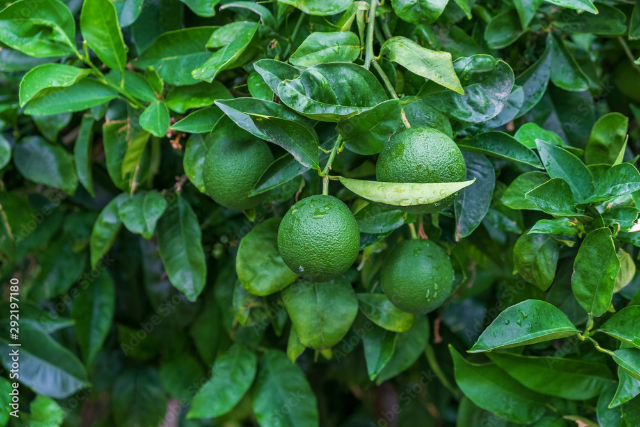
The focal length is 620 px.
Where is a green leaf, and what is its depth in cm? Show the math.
Position in the image: (403, 191)
Edge pixels: (340, 182), (472, 183)
Size in pixels = √((472 − 340)² + (183 − 182)²) = 132 px
Actual size ≈ 8.8 cm
Distance from the camera = focal length × actual size ÷ size in pixels = 620 × 8.8 ÷ 132 = 41.3 cm
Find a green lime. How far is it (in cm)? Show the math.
Position in the image: (421, 162)
Edge pixels: (380, 153), (466, 173)
Size in pixels = √((466 − 380)² + (173 − 153)²) = 88 px
Actual size ≈ 6.2 cm
Distance from the camera = focal length × actual size ÷ size in pixels = 620 × 6.2 ÷ 88 = 43.7 cm
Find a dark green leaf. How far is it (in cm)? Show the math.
Position in the image: (524, 326)
Edge pixels: (469, 351), (566, 317)
Size in pixels = √((566 − 469)² + (351 − 317)²) = 103 px
Actual size ≈ 7.7 cm
Distance from the camera = focal length × actual size ÷ size in pixels = 620 × 7.7 ÷ 103 = 46.3 cm
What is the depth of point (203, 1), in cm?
57.7
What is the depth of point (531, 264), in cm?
51.7
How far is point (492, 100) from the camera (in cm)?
47.5
